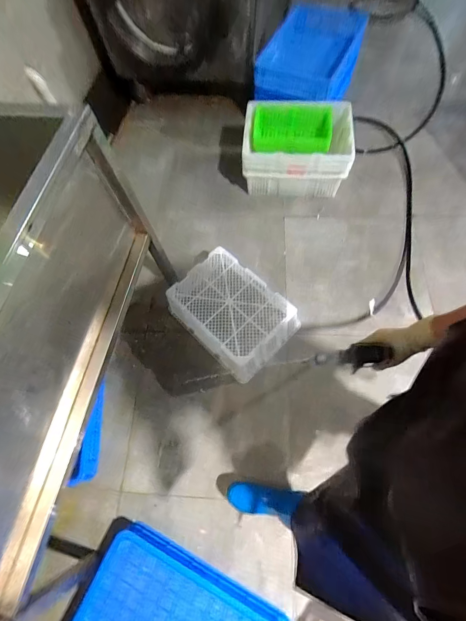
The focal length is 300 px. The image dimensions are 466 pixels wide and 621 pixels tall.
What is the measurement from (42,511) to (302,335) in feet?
3.093

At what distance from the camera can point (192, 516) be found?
39.08 inches

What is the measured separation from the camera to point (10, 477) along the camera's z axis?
2.106 ft

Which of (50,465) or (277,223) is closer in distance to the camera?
(50,465)

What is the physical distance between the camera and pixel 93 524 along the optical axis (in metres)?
1.013

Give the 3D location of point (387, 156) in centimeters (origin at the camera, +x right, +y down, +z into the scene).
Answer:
(86.4, -85.9, 168.8)

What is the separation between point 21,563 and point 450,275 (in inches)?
66.45

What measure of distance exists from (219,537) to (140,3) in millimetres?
2259

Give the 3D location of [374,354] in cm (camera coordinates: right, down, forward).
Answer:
(26.0, 8.1, 55.5)

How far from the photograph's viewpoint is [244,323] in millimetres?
1094

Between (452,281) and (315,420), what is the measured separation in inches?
33.93

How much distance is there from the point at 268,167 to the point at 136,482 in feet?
4.497

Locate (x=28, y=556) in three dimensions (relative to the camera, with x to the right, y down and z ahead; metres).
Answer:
(-0.457, 0.549, 0.674)

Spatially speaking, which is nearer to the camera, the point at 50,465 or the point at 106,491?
the point at 50,465

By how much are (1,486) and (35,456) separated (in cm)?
8.4

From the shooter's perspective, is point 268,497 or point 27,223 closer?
point 27,223

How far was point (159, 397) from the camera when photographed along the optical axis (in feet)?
3.931

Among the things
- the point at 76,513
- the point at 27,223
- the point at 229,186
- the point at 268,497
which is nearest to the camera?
the point at 27,223

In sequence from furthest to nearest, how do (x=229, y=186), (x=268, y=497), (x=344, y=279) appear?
1. (x=229, y=186)
2. (x=344, y=279)
3. (x=268, y=497)

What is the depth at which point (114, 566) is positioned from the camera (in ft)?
2.940

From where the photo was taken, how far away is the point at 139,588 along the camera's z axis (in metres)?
0.866

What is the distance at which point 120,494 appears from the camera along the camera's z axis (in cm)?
104.7

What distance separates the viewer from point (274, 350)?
1168 millimetres
